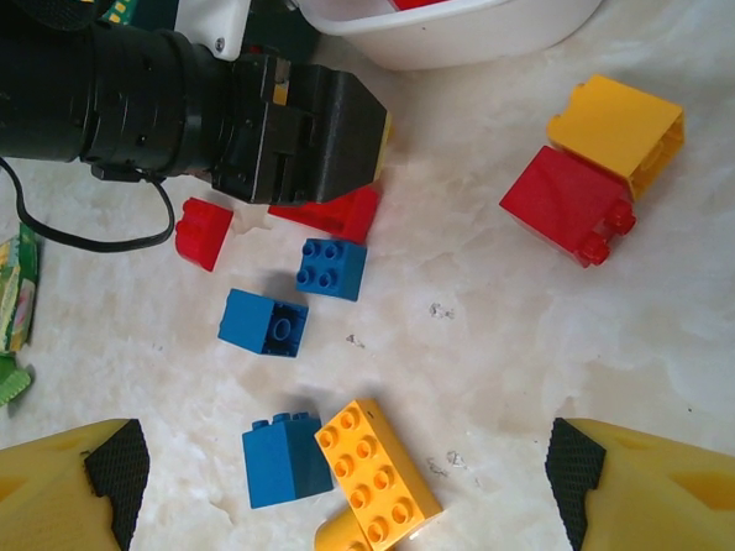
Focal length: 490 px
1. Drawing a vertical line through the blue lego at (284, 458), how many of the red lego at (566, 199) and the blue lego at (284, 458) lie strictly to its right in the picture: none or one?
one
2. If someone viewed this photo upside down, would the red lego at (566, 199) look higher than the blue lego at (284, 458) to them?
no
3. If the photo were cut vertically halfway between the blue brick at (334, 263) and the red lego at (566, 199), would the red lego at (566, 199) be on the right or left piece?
right
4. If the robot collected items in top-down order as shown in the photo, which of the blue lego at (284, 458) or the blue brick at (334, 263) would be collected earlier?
the blue brick
